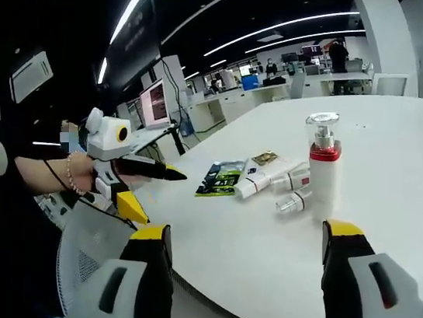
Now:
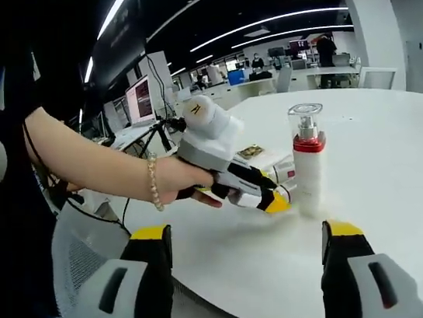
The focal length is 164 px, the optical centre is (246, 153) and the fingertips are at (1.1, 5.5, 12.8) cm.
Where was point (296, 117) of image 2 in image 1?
[314, 125]
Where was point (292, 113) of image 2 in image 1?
[309, 122]
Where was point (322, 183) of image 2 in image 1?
[337, 191]
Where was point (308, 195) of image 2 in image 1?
[322, 203]
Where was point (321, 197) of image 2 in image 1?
[335, 205]
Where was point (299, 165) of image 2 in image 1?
[315, 174]
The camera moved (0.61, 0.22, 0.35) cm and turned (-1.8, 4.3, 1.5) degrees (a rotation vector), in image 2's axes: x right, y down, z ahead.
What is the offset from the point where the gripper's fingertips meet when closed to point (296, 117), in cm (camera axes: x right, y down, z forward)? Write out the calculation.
Match in image 1: (314, 125)
Lens distortion: small
Without the rotation = (314, 125) rotated by (1.8, -4.3, -1.5) degrees = (300, 119)
Parallax in x = 300 - 296 = 4 px, too small to triangulate
Estimated depth ~ 17.5 cm
Right of the camera ~ 5.6 cm
Down from the camera ~ -4.1 cm
From the fingertips = (right, down, depth) - fingertips = (5.6, -4.1, 17.5) - (1.1, 5.5, 12.8) = (4.5, -9.6, 4.7) cm
Between the fingers? no
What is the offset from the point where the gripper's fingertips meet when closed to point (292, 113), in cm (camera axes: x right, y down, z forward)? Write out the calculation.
Match in image 1: (309, 122)
Lens distortion: small
Without the rotation = (309, 122) rotated by (1.8, -4.3, -1.5) degrees = (295, 116)
Parallax in x = 295 - 292 = 3 px, too small to triangulate
Estimated depth ~ 17.8 cm
Right of the camera ~ 5.2 cm
Down from the camera ~ -4.5 cm
From the fingertips = (right, down, depth) - fingertips = (5.2, -4.5, 17.8) - (1.1, 5.5, 12.8) = (4.1, -10.0, 5.0) cm
Between the fingers? no
